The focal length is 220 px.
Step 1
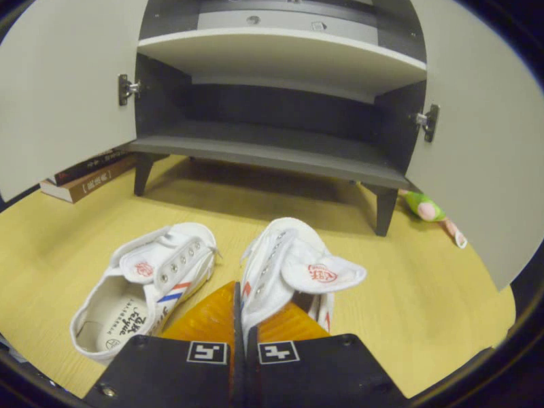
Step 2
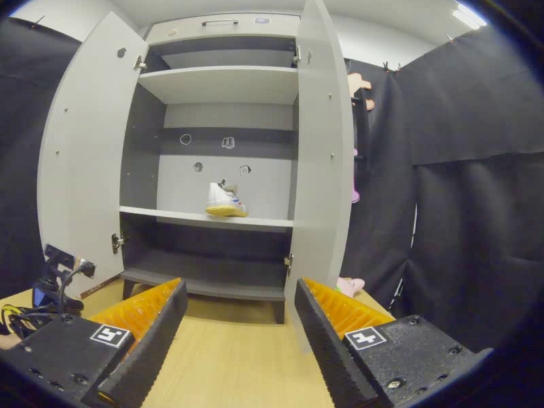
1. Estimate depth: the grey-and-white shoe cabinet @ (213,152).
28.9 in
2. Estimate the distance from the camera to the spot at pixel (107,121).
14.5 in
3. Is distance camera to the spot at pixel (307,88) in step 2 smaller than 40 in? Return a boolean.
true
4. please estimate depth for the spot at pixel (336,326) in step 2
3.7 in
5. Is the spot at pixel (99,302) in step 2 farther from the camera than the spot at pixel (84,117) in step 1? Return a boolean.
true
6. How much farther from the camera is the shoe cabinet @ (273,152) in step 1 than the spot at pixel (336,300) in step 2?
7.0 in
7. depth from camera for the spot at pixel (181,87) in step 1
16.0 in
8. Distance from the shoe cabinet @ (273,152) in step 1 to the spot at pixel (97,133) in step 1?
10.0 in
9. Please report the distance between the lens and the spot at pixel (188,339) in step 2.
15.6 in
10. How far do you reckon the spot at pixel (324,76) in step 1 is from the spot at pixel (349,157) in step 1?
8.2 in
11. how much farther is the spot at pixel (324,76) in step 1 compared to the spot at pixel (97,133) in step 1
6.0 in
